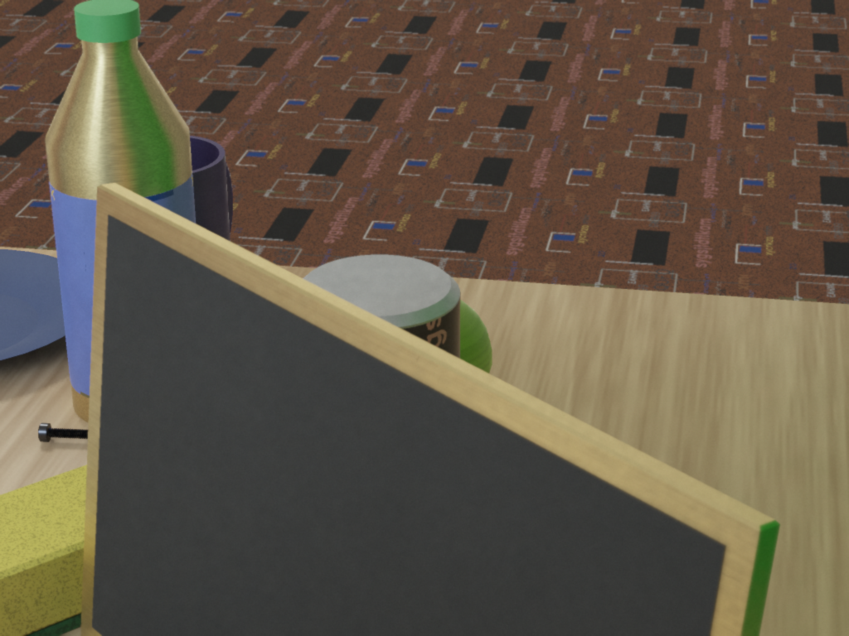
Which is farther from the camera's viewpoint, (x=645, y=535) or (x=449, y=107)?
(x=449, y=107)

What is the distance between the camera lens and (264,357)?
582 millimetres

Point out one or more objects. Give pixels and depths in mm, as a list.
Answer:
- bolt (59, 433): 876 mm

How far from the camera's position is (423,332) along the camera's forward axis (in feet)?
2.48

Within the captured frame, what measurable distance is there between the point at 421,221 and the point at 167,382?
2865 millimetres

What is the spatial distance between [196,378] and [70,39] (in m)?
4.18

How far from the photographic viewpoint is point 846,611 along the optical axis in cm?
74.3

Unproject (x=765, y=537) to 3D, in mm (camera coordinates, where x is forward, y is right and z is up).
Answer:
(436, 84, -54)

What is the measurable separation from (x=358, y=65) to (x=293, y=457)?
3898mm

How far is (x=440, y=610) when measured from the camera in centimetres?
53.2

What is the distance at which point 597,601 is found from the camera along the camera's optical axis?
1.574 ft

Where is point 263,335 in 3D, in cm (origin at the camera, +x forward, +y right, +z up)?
(58.0, -5.3, -0.6)

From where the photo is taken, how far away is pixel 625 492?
0.47m

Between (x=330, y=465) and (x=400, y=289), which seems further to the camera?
(x=400, y=289)

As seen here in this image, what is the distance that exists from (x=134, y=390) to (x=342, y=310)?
132 mm

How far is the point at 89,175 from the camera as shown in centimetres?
83.1

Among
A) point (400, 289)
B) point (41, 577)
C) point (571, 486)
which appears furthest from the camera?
point (400, 289)

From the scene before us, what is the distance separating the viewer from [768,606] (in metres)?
0.75
